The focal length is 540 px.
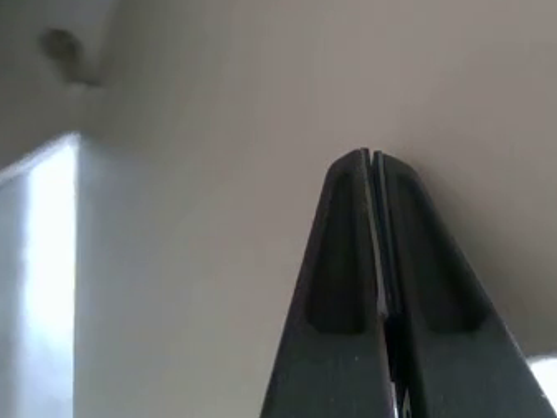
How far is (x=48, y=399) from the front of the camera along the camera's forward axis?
2.069 feet

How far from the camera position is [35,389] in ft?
2.051

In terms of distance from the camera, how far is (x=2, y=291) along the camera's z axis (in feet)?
2.127

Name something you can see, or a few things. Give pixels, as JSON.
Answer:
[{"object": "pale panel", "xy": [499, 42]}]

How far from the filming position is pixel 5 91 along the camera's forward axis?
0.614 metres

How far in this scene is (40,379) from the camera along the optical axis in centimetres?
63.5

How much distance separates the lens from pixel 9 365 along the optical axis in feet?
2.039

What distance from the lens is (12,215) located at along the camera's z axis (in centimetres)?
68.9
